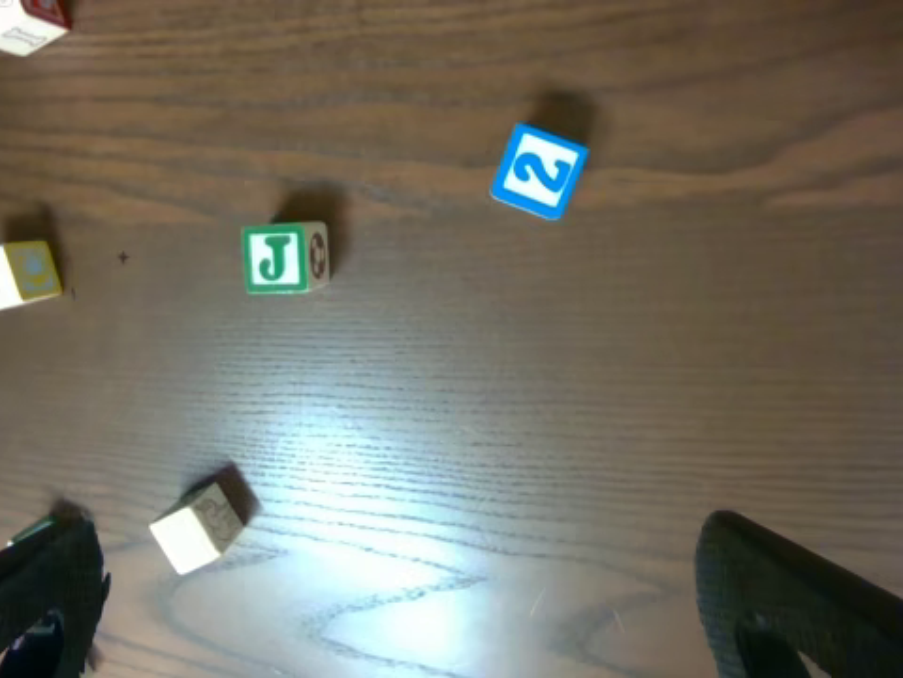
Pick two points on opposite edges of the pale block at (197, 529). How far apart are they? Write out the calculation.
Physical size ≈ 3.2 cm
Edges: (182, 505), (217, 559)
Size in the image = √((217 − 182)² + (559 − 505)²) = 64 px
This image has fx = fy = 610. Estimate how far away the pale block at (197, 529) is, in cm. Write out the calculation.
Depth = focal length × physical size / size in the image = 610 × 3.2 / 64 = 30.5 cm
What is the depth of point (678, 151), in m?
0.251
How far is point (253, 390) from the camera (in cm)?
31.6
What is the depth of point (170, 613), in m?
0.358
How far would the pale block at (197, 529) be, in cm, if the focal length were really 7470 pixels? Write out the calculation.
Depth = focal length × physical size / size in the image = 7470 × 3.2 / 64 = 373.5 cm
